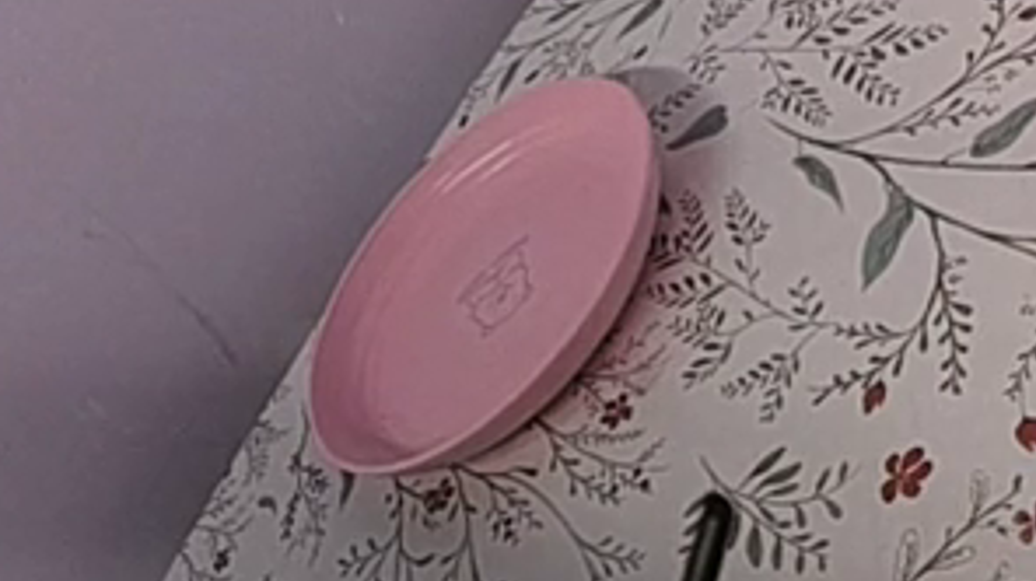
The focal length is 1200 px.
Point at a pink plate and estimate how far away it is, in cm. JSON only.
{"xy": [491, 274], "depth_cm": 52.0}
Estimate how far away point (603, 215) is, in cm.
48.0
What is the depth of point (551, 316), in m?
0.472
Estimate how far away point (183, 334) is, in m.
0.661
